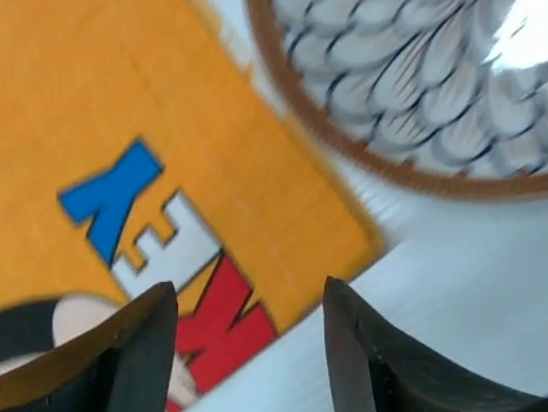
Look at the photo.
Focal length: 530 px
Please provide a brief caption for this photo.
A robotic gripper is positioned over a pale surface holding an orange item with colourful letters and a patterned object with a brown rim.

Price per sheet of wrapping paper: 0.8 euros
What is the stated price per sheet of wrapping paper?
The stated price is 0.8 euros per sheet.

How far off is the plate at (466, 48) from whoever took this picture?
around 22 centimetres

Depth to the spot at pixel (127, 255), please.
around 31 centimetres

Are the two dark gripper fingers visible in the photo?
Yes, two dark gripper fingers are visible at the bottom of the photo.

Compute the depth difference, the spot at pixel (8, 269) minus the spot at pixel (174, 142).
around 6 centimetres

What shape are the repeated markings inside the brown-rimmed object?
Rounded, overlapping scales

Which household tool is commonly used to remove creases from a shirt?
A clothes iron

